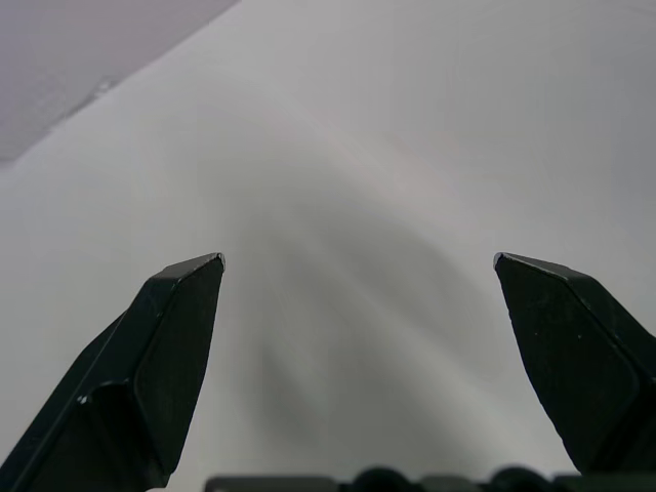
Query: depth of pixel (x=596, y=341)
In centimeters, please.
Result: Around 6.6 centimeters.
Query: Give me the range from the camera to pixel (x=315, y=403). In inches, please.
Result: Around 6.0 inches.
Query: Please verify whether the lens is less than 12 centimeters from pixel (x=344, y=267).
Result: No.
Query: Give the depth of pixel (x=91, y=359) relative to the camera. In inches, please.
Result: Around 2.4 inches.
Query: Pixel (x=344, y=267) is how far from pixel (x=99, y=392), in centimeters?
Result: Around 13.0 centimeters.
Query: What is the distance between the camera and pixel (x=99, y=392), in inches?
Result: Around 2.2 inches.
